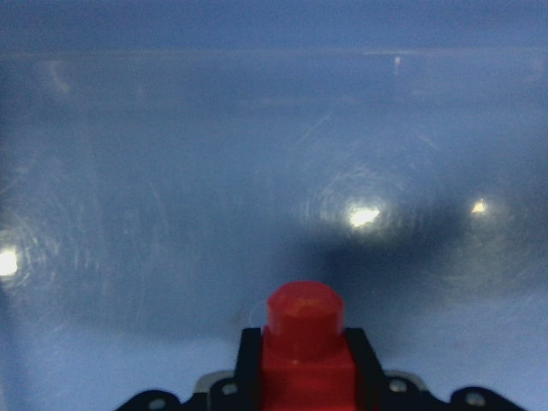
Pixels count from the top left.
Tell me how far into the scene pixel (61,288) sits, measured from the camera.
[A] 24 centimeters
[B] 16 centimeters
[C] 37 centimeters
B
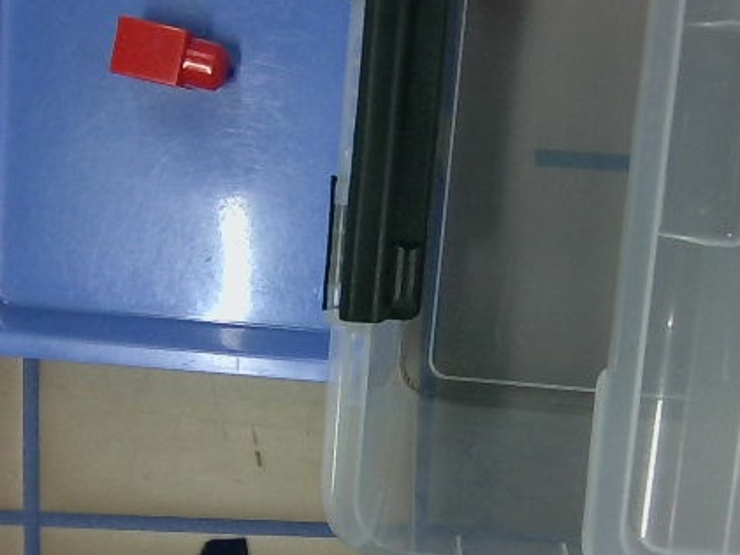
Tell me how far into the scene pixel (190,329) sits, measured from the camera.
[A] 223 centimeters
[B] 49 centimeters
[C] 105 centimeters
B
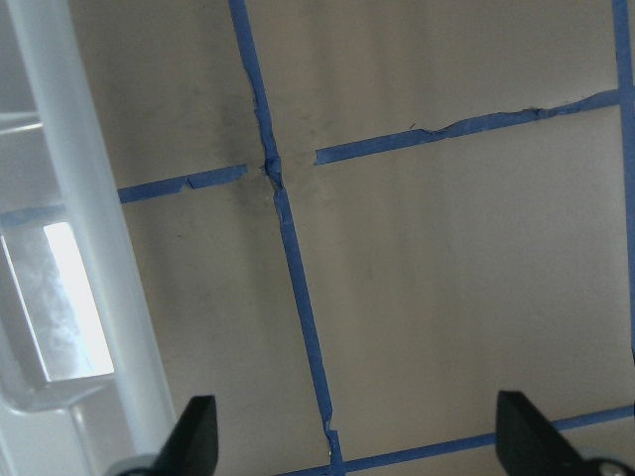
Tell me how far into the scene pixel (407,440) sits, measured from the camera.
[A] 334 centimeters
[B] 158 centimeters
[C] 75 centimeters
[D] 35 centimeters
D
